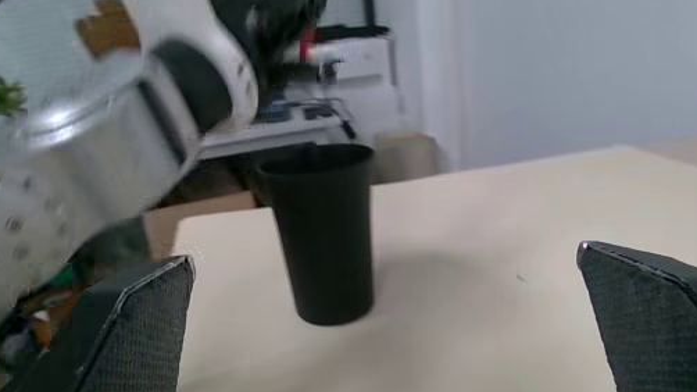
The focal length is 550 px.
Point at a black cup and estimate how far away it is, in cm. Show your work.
Pixel: (325, 260)
Endpoints: (281, 235), (370, 235)
Apparent size = 370 - 281 = 89 px
Physical size: about 5.8 cm
Distance from the camera = focal length * physical size / apparent size = 550 * 5.8 / 89 = 35.8 cm
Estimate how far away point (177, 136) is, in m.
0.250
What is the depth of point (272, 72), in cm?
30.5
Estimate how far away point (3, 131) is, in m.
0.223
